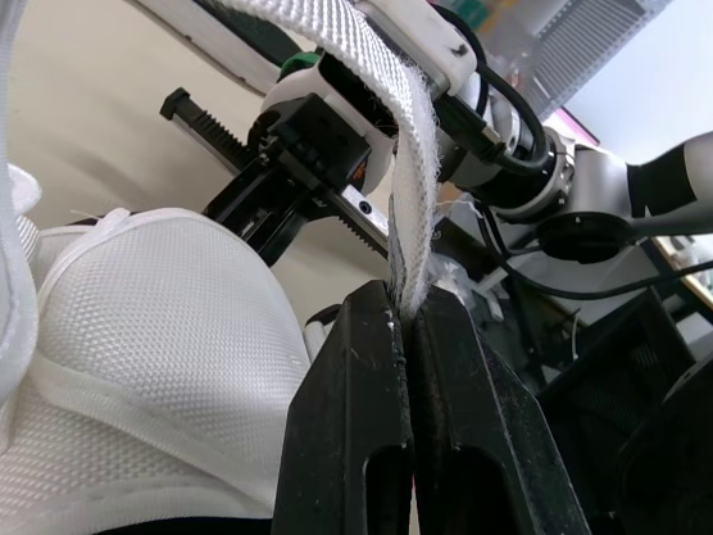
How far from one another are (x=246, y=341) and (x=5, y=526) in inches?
2.07

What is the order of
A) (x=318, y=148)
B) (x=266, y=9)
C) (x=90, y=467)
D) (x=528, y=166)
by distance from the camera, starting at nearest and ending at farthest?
(x=266, y=9) → (x=90, y=467) → (x=318, y=148) → (x=528, y=166)

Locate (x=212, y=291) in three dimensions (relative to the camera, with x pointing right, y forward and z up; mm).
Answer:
(-34, 119, -6)

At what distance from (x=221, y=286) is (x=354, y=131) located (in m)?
0.109

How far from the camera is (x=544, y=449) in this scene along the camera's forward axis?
0.061 m

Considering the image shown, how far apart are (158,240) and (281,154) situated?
0.277 ft

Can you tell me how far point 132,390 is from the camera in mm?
90

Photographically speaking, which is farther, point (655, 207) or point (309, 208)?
point (655, 207)

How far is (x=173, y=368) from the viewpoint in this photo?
0.310 feet

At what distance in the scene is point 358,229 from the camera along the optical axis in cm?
21.2

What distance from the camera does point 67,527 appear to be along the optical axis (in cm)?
8.1

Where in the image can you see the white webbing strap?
(412, 168)

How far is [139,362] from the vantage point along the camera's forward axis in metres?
0.093

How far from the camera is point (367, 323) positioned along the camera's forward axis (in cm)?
7.3

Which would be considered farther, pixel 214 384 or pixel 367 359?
pixel 214 384

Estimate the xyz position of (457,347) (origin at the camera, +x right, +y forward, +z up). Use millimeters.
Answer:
(14, 70, -11)

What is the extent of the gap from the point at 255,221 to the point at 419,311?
0.428ft

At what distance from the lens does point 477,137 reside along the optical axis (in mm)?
206
